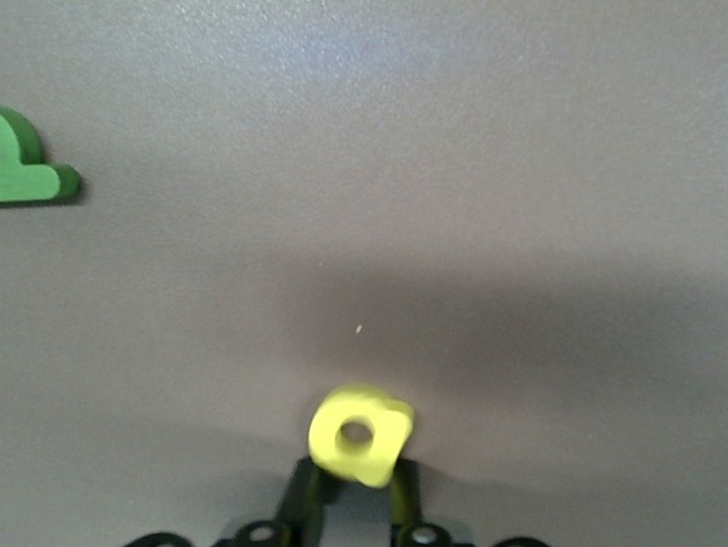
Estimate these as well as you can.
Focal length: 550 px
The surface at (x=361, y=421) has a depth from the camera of 14.9cm.
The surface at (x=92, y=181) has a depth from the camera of 14.8cm.
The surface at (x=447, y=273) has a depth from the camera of 14.2cm.
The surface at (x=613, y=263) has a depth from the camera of 13.7cm.
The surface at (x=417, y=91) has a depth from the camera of 13.5cm.
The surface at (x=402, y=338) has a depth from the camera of 14.7cm.
